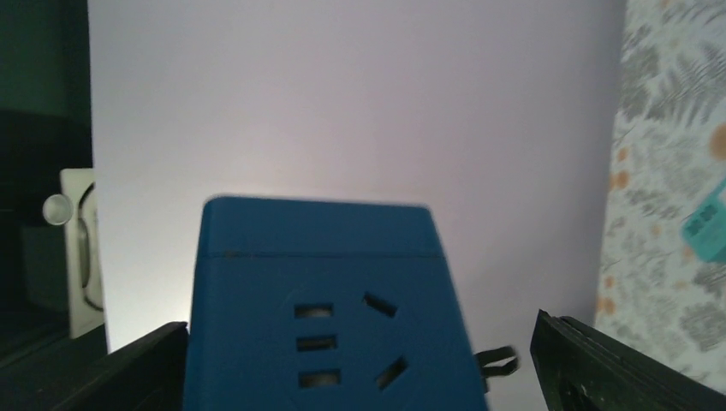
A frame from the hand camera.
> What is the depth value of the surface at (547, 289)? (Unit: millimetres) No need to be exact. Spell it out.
Six hundred eighty-two millimetres.
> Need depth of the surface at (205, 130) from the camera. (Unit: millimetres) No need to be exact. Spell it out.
Six hundred ninety millimetres.
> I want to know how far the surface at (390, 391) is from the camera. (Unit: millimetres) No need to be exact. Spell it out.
Seventy-three millimetres.
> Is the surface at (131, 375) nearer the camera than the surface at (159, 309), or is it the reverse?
The surface at (131, 375).
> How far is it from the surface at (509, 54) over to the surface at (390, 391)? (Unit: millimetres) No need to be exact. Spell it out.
Six hundred eighty-eight millimetres.
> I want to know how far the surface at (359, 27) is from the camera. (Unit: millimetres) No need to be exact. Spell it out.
Six hundred forty-eight millimetres.
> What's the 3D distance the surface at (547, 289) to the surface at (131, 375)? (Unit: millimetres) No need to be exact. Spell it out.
Seven hundred thirty-two millimetres.
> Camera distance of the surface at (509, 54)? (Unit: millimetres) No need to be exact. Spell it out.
Six hundred thirty-seven millimetres.
